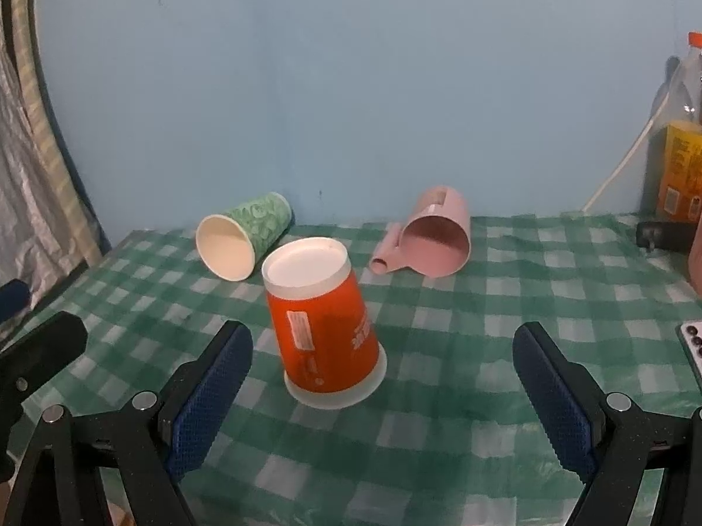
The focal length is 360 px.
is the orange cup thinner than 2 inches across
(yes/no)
No
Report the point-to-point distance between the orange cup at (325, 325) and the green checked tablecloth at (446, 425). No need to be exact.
From the orange cup to the green checked tablecloth it is 4 inches.
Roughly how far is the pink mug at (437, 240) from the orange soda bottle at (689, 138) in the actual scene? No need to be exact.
Going straight from the pink mug to the orange soda bottle covers 14 inches.
